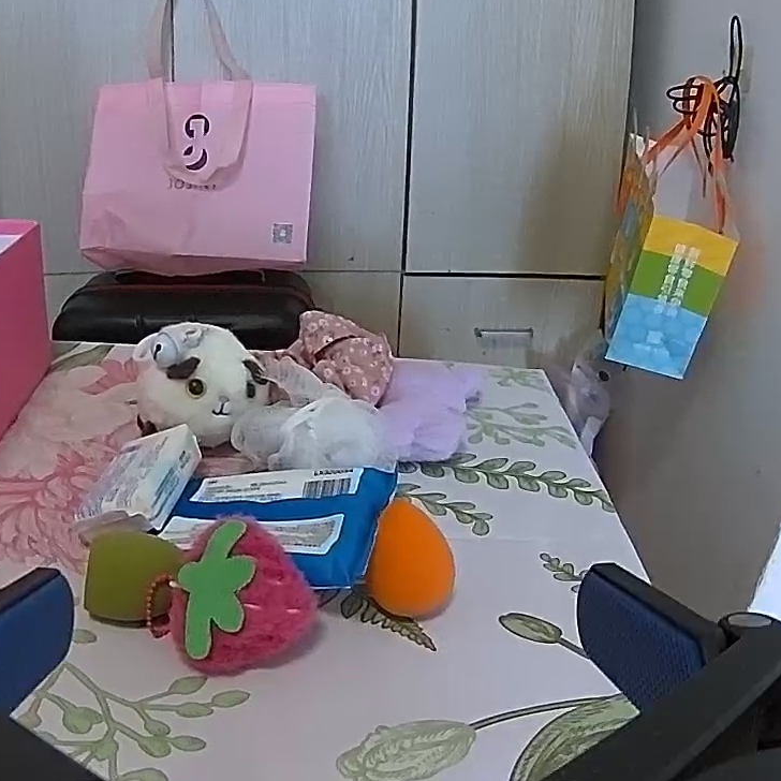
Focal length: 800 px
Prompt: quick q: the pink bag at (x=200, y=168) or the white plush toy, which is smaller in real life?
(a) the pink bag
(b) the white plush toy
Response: (b)

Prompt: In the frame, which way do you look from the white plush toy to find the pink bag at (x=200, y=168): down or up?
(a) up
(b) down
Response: (a)

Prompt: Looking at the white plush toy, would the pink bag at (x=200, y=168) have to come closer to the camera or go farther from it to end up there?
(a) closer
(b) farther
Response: (a)

